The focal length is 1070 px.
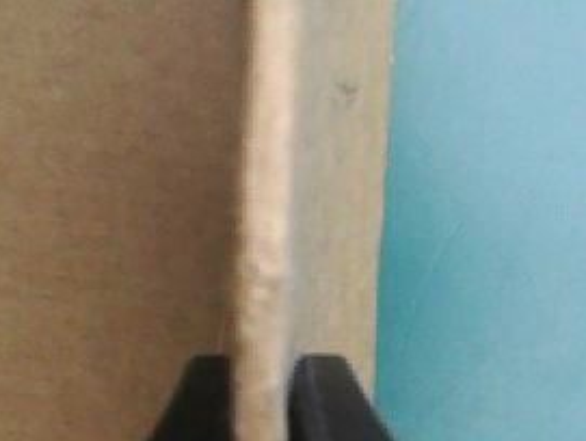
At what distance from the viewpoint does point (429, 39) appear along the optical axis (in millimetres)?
258

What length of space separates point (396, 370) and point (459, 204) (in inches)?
1.73

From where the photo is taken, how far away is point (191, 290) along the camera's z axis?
19.0 centimetres

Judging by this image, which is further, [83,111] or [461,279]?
[461,279]

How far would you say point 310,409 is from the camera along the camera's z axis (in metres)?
0.10

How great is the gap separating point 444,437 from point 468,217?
55mm

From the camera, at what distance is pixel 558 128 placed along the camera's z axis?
0.26 meters

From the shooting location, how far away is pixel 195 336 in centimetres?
19.3

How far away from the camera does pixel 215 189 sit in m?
0.18

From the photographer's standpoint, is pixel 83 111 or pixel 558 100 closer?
pixel 83 111

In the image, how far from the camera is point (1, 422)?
0.20m

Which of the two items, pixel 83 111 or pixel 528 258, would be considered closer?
pixel 83 111

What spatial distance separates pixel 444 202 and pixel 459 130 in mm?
18

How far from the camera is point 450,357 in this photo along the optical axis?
0.27 meters

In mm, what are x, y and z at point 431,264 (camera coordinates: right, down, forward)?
(34, 11, 264)

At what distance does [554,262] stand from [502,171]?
0.083 feet

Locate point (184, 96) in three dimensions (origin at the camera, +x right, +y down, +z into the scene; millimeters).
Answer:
(-19, -22, 183)

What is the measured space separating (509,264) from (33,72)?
0.429ft

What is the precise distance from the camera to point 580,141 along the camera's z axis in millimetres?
259

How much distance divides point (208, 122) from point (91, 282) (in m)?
0.04

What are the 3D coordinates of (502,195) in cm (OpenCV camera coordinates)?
(5.1, -0.6, 26.2)
